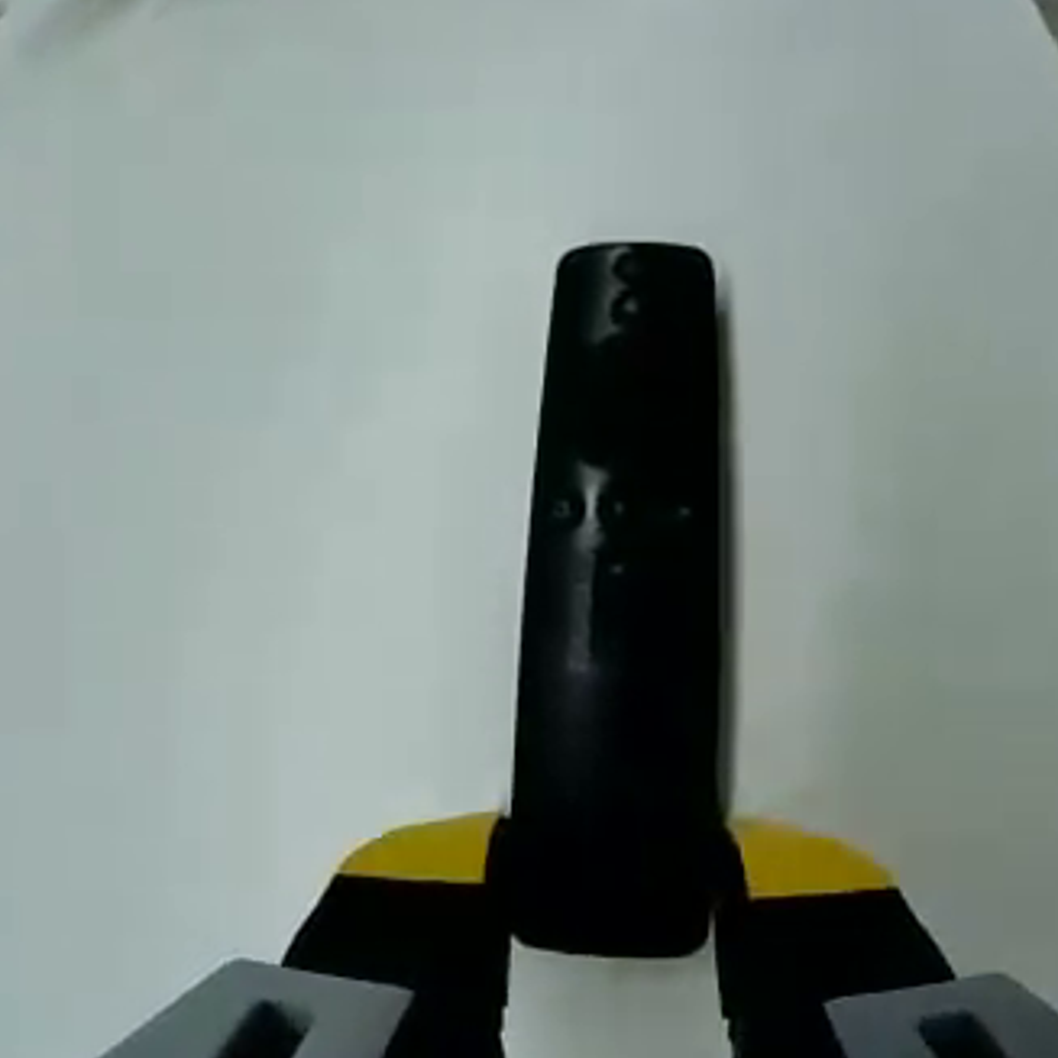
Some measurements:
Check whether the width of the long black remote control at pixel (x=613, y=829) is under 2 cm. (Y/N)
N
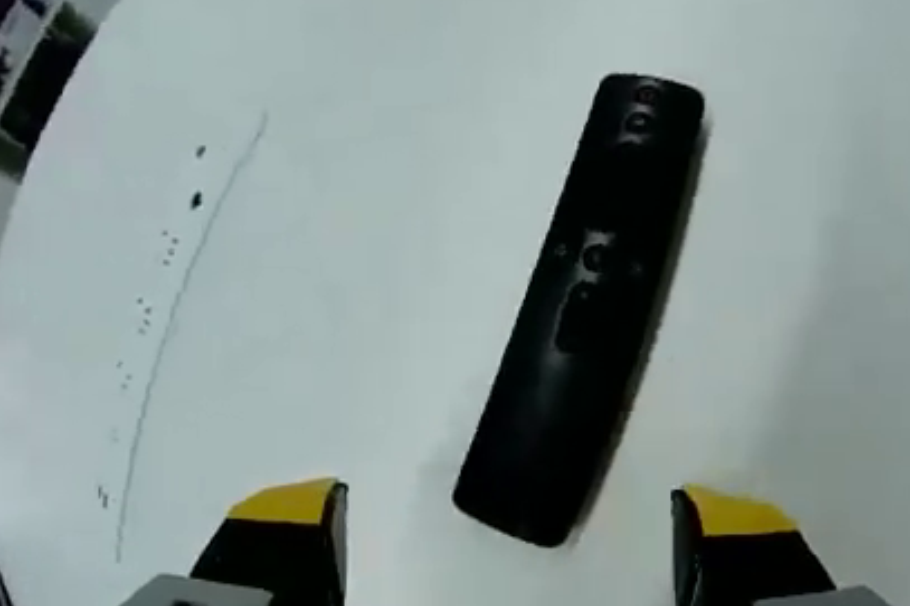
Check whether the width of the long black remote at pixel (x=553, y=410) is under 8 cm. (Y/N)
Y
